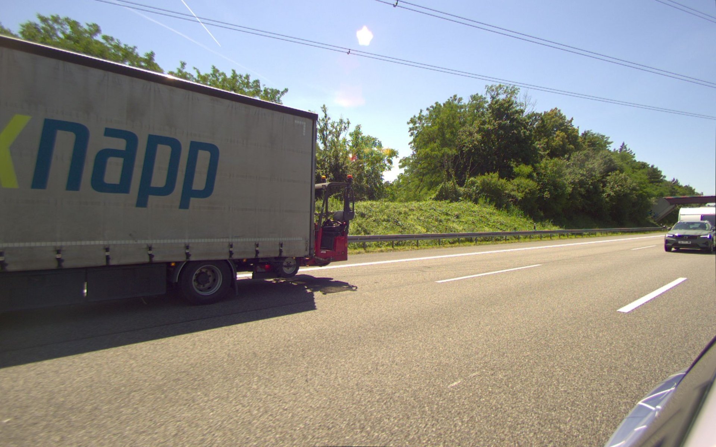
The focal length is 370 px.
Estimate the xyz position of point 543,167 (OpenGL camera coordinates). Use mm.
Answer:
(22230, 5811, -43172)

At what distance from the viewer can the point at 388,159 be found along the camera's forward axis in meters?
34.1

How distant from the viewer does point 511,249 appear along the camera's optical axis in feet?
60.4

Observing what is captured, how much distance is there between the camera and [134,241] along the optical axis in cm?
566

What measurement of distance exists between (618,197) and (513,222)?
34.7m

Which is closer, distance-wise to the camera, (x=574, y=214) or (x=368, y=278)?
(x=368, y=278)

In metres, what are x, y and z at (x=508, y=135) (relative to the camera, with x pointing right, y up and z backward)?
(18.85, 9.85, -44.96)

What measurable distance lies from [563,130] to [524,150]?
1926 cm

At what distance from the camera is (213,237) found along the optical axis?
647cm

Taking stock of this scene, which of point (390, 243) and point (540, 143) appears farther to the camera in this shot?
point (540, 143)

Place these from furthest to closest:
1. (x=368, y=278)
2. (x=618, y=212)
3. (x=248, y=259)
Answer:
1. (x=618, y=212)
2. (x=368, y=278)
3. (x=248, y=259)

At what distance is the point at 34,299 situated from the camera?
5224 mm

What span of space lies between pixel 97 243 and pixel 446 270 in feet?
27.7

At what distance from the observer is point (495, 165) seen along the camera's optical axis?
46.7m

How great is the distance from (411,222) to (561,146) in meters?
41.6

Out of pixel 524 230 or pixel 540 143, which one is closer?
pixel 524 230

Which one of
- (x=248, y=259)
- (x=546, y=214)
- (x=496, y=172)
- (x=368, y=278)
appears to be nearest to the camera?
(x=248, y=259)

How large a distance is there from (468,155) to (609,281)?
39.8 meters

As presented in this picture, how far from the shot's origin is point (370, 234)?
20.8 metres

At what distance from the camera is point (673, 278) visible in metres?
9.35

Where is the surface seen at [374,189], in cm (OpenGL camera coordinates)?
(205, 283, -3587)

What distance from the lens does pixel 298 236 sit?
760 centimetres

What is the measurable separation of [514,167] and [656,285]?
1578 inches
